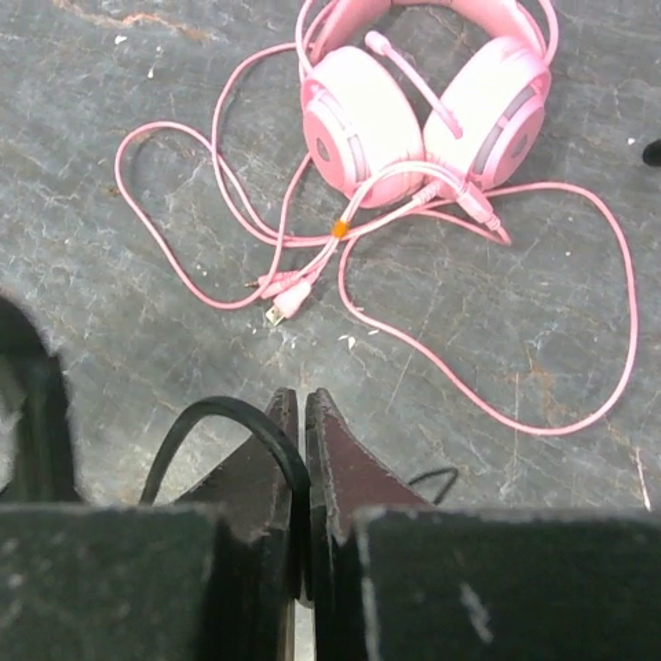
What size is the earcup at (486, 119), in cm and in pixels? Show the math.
Real span ≈ 8.5 cm
Edge pixels: (457, 172), (529, 45)
Span in the image = √((529 - 457)² + (172 - 45)²) = 146 px
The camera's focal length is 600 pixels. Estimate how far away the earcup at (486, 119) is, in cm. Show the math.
Depth = focal length × real span / span in the image = 600 × 8.5 / 146 = 34.9 cm
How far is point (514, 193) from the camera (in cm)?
43.1
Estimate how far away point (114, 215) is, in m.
0.48
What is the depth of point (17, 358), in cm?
24.2
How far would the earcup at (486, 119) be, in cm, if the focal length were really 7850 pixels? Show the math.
Depth = focal length × real span / span in the image = 7850 × 8.5 / 146 = 457.0 cm
